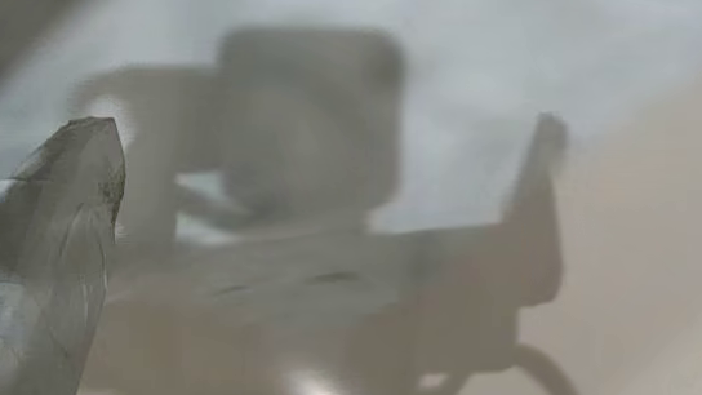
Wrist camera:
[request] The spot at pixel (258,67) is how far from the spot at pixel (5,78)?
1) 0.05 m 2) 0.09 m 3) 0.15 m 4) 0.03 m
[reply] 2)
[request] What's the distance from my viewpoint to the spot at pixel (537,351)?
1) 0.61 m 2) 0.32 m
[reply] 2)
[request] How distant is the spot at pixel (185,244) from the spot at pixel (25,32)?
1) 0.09 m 2) 0.05 m
[reply] 1)
[request] Work out how far the spot at pixel (297,390) is from the spot at pixel (173,340).
1) 0.02 m 2) 0.05 m
[reply] 2)
